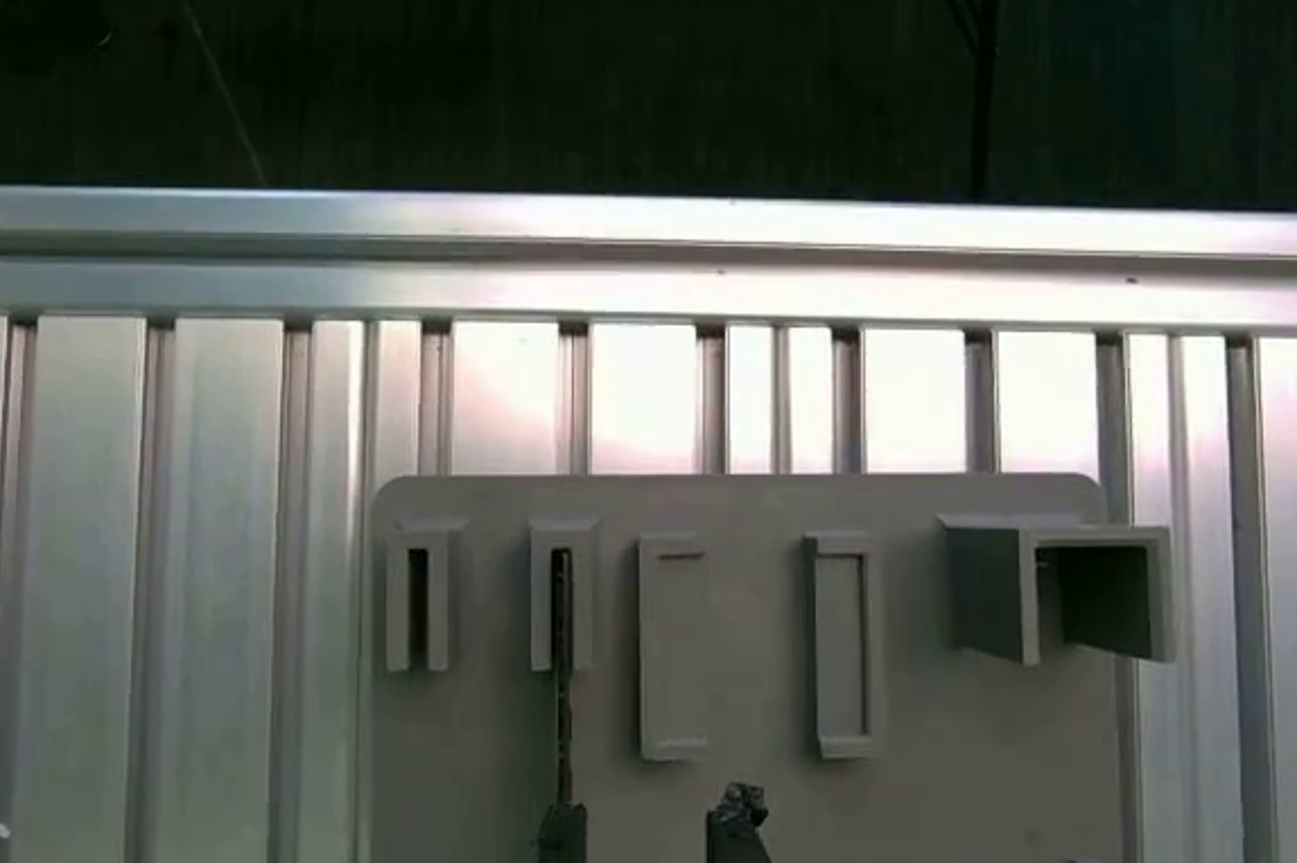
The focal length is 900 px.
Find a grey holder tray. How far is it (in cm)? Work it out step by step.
Location: (882, 649)
Edges: (375, 730), (1117, 727)
Apparent span = sqrt((1117 - 375)^2 + (730 - 727)^2) = 742 px
Actual span: about 20.7 cm
Depth = focal length * actual span / apparent span = 900 * 20.7 / 742 = 25.1 cm
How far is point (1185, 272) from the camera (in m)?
0.266
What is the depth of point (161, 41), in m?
1.066
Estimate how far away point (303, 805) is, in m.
0.248
